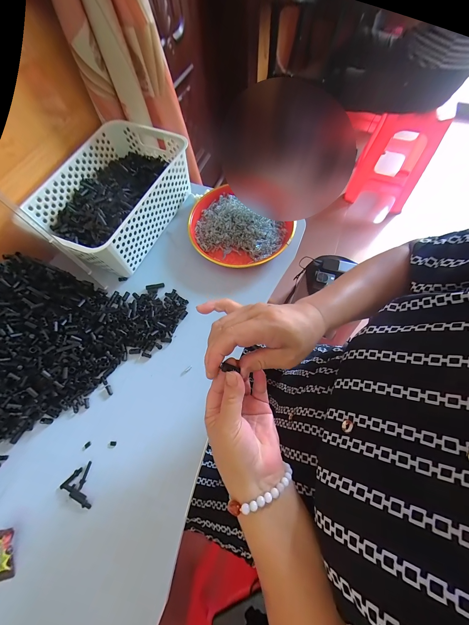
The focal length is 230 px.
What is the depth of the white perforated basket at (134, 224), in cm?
48.3
